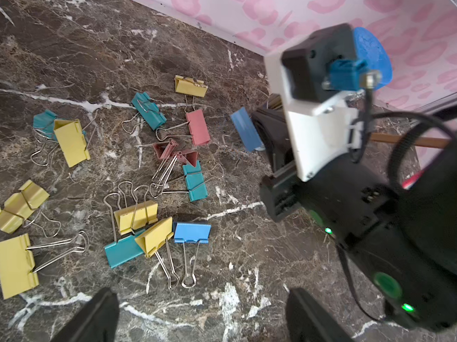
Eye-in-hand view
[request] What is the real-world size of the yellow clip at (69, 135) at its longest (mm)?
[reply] Roughly 49 millimetres.
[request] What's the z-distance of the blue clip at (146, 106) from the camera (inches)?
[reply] Roughly 13.2 inches.
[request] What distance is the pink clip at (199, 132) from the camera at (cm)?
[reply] Roughly 36.3 centimetres.
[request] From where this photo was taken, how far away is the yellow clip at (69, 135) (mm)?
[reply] Roughly 257 millimetres.
